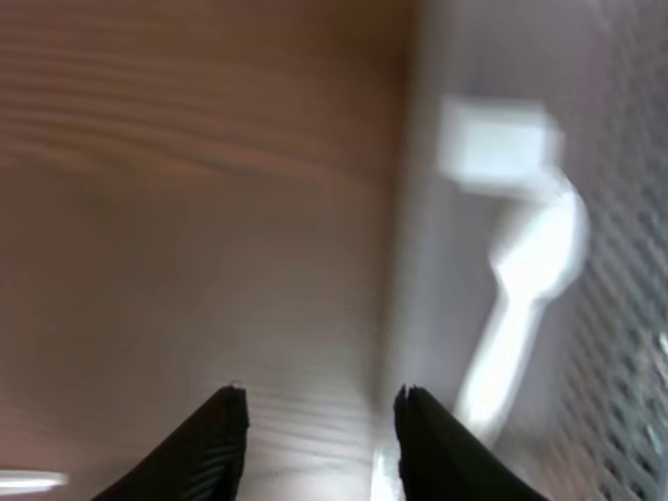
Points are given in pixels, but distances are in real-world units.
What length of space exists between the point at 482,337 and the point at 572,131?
135 millimetres

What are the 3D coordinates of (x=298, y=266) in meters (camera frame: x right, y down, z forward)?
(-0.022, 0.010, 0.283)

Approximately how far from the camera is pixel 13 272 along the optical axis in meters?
0.284

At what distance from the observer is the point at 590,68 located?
27.0 cm

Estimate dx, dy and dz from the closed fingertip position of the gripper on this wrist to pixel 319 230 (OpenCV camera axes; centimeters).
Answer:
(-0.4, -4.6, 18.6)

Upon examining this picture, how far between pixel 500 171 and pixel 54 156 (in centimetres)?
27.8

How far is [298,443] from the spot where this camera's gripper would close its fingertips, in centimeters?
21.6

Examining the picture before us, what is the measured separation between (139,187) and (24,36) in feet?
0.392

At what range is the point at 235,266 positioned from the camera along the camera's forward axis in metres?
0.283

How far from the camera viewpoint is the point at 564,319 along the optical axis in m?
0.281

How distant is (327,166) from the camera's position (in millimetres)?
279

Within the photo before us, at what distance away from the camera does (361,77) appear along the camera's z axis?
0.901 feet

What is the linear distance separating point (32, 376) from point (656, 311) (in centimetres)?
39.8

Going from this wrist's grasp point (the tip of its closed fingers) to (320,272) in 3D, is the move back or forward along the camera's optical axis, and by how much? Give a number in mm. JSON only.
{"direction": "forward", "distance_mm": 188}

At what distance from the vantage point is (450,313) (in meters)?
0.283

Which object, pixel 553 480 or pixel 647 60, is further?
pixel 553 480

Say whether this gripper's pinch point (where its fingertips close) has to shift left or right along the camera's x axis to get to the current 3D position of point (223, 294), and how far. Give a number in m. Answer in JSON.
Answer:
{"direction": "left", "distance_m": 0.065}

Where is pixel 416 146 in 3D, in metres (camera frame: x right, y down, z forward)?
(0.050, -0.063, 0.277)

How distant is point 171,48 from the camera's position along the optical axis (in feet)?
0.900

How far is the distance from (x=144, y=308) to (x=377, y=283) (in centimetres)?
15.0

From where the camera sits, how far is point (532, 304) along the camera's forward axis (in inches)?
11.05

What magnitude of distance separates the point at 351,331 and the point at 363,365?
0.90 inches

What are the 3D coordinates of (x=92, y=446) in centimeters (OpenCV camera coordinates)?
(-16.0, 13.0, 29.1)
